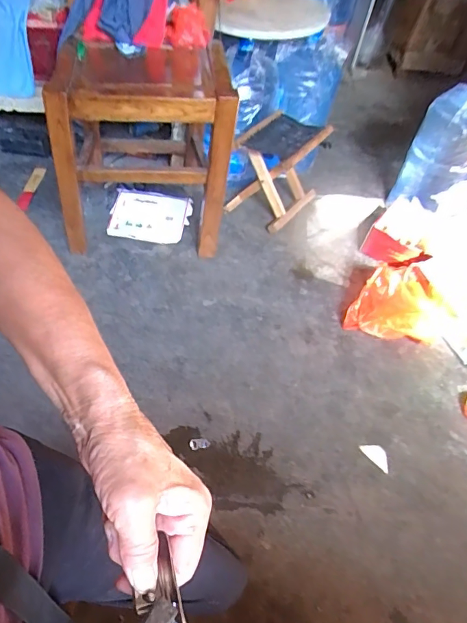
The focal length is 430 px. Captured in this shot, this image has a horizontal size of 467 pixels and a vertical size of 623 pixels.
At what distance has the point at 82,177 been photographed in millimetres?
1249

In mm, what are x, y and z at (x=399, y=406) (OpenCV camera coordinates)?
(416, 275, 1181)

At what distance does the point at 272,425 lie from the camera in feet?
3.540

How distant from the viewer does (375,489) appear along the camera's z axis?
990 mm

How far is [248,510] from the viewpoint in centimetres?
90.2

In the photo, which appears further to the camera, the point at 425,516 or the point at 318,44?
the point at 318,44

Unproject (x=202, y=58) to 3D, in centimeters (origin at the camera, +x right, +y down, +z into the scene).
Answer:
(-12.1, -67.8, 141.1)

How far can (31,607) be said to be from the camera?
0.285 metres

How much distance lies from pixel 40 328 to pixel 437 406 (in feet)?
3.862

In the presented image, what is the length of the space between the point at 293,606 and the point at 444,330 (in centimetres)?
88.9

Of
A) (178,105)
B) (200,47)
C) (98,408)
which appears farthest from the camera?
(200,47)

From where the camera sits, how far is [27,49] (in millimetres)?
1386

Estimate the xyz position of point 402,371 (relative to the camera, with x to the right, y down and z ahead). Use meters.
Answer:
(0.448, 0.198, 1.275)

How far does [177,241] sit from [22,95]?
26.22 inches

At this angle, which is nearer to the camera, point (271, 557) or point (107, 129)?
point (271, 557)

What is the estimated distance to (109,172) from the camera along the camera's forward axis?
1.264m

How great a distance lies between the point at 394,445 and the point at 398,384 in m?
0.208

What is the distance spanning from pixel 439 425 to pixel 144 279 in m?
0.943

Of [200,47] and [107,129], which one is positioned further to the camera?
[107,129]

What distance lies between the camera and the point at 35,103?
1467 millimetres

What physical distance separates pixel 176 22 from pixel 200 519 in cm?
146.3

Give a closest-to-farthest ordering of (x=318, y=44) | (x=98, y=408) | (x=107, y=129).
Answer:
(x=98, y=408), (x=318, y=44), (x=107, y=129)

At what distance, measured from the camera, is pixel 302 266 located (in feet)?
5.040
